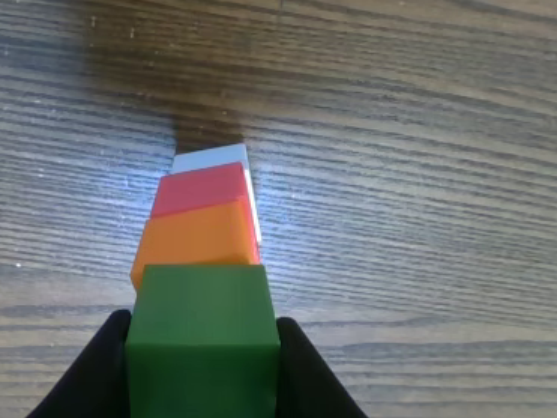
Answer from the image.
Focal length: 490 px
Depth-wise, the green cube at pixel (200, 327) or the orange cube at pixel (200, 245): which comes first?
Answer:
The closer one is the green cube.
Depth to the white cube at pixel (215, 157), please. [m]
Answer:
Estimated at 0.163 m.
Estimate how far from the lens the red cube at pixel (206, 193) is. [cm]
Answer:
Close to 13.3 cm.
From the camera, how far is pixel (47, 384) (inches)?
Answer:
Its depth is about 8.3 in.
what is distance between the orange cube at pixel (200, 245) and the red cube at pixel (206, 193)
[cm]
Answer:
2.7 cm
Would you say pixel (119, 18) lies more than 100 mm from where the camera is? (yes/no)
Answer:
Yes
